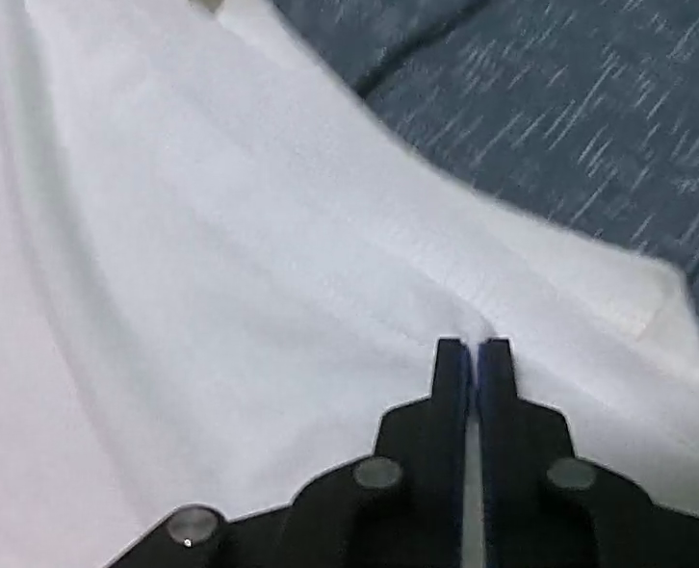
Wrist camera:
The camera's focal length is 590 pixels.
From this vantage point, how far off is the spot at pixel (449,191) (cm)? 13.5 centimeters.
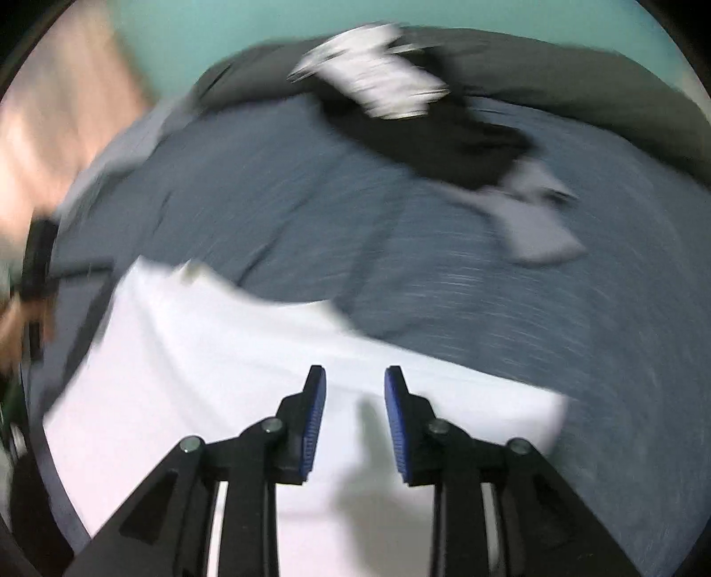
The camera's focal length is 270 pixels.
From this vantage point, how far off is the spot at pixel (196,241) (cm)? 29.7 centimeters.
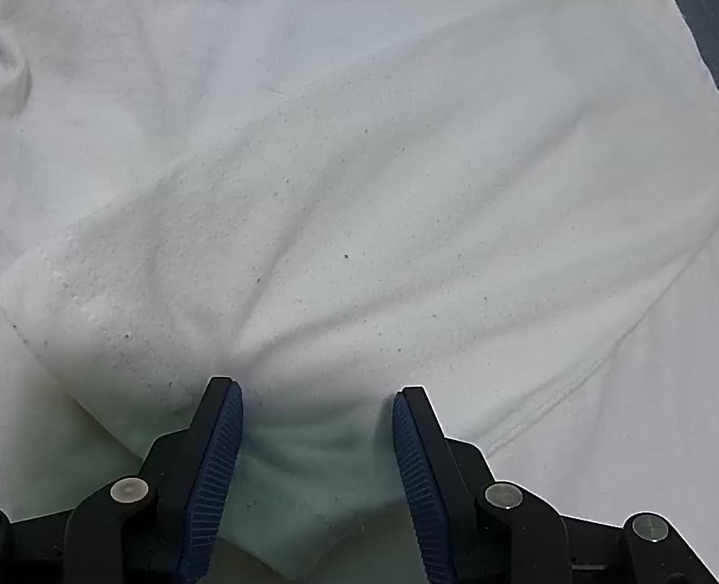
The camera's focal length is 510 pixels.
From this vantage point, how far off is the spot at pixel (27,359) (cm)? 8.7 centimeters.
